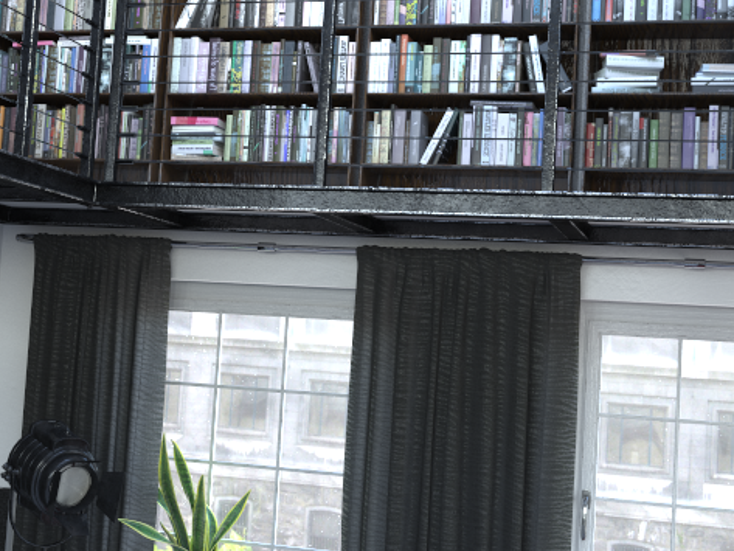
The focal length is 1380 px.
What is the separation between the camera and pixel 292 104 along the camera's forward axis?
6.02m

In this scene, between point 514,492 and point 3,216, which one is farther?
point 3,216

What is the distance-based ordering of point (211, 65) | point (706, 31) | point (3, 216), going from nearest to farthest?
point (706, 31) → point (211, 65) → point (3, 216)

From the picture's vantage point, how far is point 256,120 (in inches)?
230

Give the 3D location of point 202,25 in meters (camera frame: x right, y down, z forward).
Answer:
(-0.72, -1.09, 5.94)

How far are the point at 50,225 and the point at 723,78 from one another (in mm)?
3047

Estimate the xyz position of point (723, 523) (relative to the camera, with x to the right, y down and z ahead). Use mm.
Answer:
(1420, 991, 5659)

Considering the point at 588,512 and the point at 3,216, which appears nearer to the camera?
the point at 588,512

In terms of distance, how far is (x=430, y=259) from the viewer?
5.79 m

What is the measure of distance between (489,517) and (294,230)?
146 cm

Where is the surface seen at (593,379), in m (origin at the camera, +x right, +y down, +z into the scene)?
(0.93, 0.43, 5.80)

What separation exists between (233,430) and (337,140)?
1425 mm

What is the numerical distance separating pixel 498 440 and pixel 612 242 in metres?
0.92

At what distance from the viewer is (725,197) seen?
15.3ft

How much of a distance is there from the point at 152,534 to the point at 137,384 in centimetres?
68

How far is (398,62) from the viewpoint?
225 inches

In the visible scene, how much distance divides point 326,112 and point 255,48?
0.95 meters

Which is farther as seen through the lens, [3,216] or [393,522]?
[3,216]

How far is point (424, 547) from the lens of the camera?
5.67m

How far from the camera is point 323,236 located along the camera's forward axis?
6015 millimetres

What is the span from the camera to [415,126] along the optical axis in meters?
5.67

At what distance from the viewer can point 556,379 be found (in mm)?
5598

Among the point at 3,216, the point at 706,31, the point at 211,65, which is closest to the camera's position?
the point at 706,31
